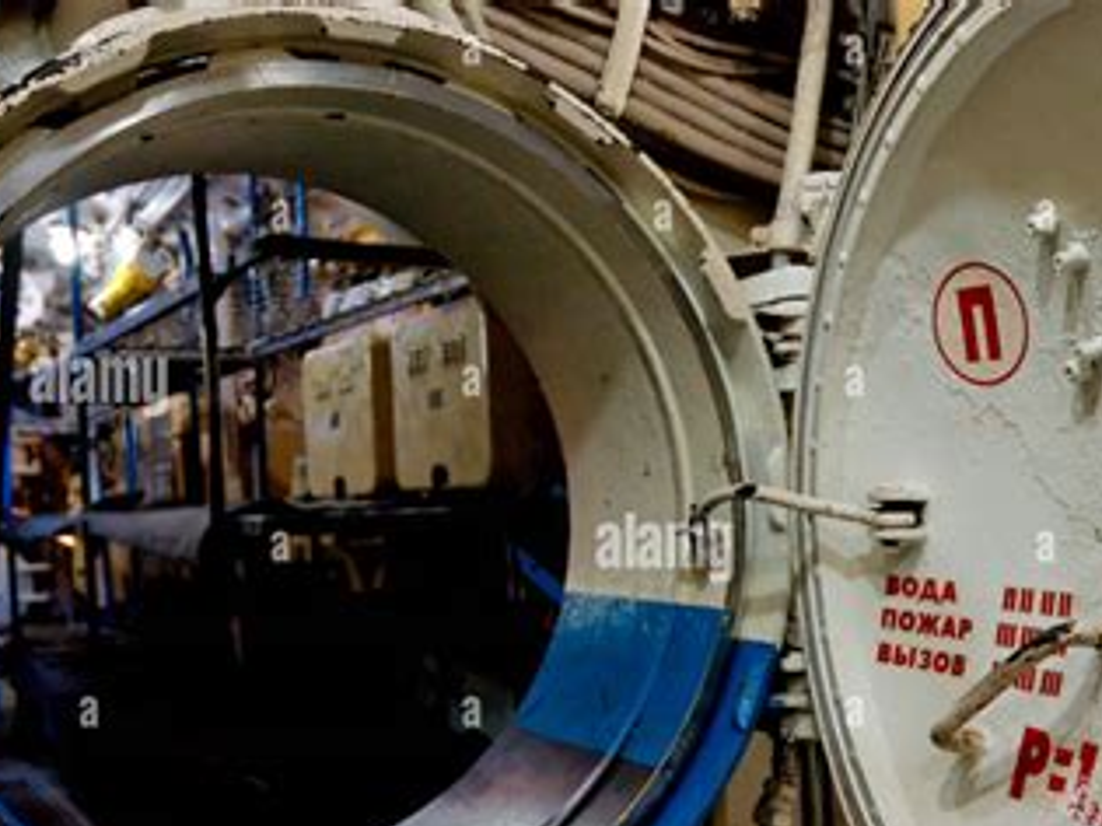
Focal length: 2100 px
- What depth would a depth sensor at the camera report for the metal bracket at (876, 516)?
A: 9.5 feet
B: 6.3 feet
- B
